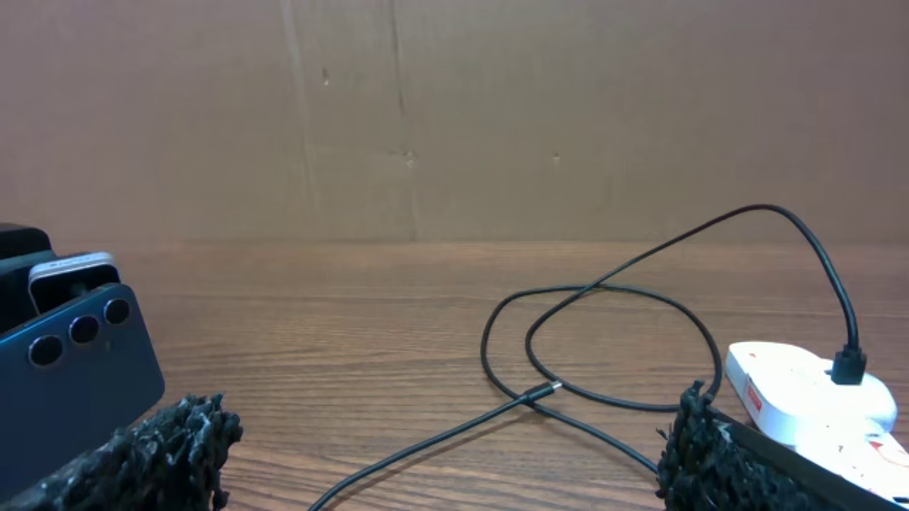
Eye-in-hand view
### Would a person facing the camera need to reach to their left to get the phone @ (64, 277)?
No.

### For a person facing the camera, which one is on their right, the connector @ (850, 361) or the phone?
The phone.

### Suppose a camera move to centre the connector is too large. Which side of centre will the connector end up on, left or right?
Left.

